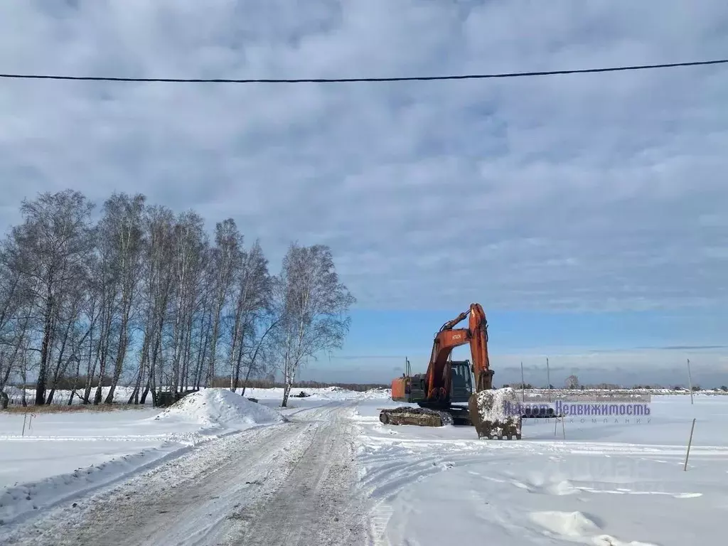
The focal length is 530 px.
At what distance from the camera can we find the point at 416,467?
10.2 m

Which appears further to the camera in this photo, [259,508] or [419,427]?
[419,427]

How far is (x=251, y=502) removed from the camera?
23.5 feet

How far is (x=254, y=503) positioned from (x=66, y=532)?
2234 mm

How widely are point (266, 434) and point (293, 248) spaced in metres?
19.2

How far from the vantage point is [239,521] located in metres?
6.21

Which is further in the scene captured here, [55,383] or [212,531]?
[55,383]

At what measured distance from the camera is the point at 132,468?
9461mm

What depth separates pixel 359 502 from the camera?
716 cm

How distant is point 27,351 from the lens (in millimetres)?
25953

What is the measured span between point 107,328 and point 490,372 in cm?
2170

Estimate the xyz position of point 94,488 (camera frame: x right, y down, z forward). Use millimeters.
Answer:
(-3938, 3157, 7785)

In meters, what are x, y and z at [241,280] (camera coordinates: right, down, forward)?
(-7.56, 0.46, 32.78)

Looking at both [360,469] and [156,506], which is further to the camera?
[360,469]

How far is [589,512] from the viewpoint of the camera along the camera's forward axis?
6.13m

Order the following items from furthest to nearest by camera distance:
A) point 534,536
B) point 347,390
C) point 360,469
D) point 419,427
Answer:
1. point 347,390
2. point 419,427
3. point 360,469
4. point 534,536

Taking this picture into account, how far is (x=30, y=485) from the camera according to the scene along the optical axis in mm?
7316

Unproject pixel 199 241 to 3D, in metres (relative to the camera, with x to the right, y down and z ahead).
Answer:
(-9.59, -1.84, 31.02)

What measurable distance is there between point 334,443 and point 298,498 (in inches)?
271

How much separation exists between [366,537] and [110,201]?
2834 cm

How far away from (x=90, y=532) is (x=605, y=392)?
54330 mm

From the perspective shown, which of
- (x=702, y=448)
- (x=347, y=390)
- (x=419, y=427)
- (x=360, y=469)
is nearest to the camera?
(x=360, y=469)

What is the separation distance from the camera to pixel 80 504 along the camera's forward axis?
6.86m
